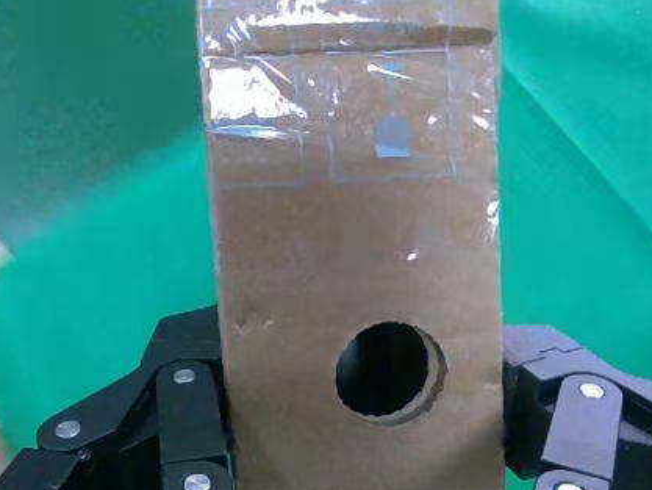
Query: How much distance separates the camera from the surface at (580,93)?
Result: 637 millimetres
Query: Distance from camera: which is greater, the surface at (116,284) or the surface at (576,66)?
Result: the surface at (576,66)
Query: Say the depth of the surface at (128,57).
Result: 583 millimetres
Query: For this image, determine the depth of the surface at (558,3).
Result: 656 millimetres
Query: I'm trying to figure out if the surface at (526,127) or the surface at (122,315) is closer to the camera. Which?
Result: the surface at (122,315)
Query: Checking: how far is the surface at (116,284) from the surface at (122,315)?
Result: 26 millimetres
